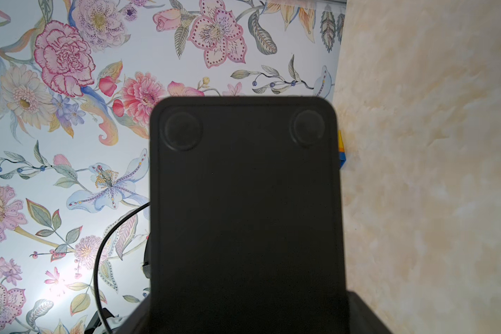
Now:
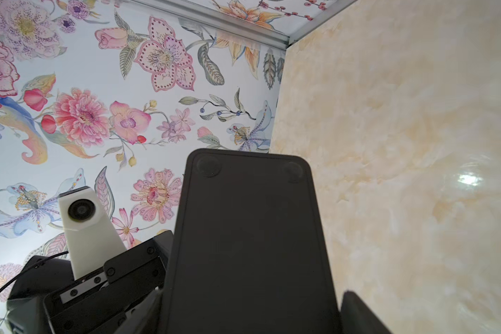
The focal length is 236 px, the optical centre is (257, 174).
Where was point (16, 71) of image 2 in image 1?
[93, 62]
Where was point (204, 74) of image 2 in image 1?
[255, 43]
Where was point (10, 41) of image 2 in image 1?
[88, 35]
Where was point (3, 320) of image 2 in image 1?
[89, 286]
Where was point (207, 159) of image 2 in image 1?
moved
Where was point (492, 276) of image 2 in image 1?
out of view
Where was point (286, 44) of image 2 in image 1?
out of view
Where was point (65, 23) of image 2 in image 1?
[129, 12]
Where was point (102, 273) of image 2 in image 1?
moved
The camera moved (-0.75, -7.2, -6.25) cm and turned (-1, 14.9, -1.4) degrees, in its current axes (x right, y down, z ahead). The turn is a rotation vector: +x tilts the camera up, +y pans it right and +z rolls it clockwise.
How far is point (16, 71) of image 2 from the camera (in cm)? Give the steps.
Match in image 1: (93, 62)
Lens distortion: small, but non-square pixels can throw off triangulation
Depth by eye: about 53.3 cm
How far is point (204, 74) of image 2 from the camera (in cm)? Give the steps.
Match in image 1: (255, 43)
Lens distortion: small, but non-square pixels can throw off triangulation
Depth by eye: about 65.4 cm
